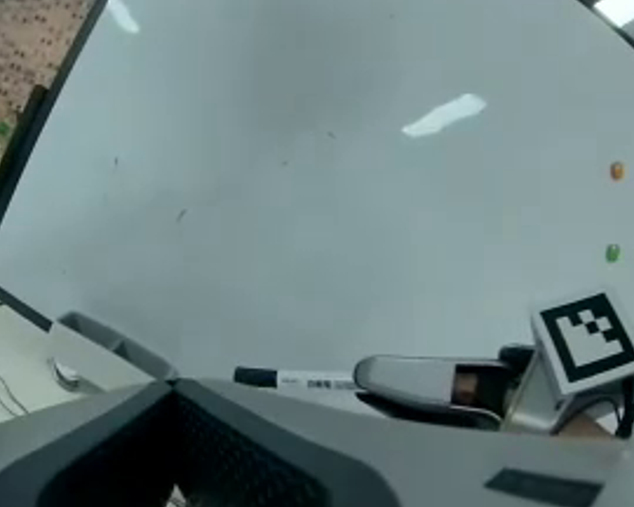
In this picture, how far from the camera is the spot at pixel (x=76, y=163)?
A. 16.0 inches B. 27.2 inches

A

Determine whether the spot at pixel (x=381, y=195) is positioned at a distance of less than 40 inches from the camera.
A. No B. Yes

B

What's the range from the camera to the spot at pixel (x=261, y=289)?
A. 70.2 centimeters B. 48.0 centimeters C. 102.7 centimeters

B

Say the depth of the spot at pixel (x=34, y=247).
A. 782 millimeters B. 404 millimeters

B

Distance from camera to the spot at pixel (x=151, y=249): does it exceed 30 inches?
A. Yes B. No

B

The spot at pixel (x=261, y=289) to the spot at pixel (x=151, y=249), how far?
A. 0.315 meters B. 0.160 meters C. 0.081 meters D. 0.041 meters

B

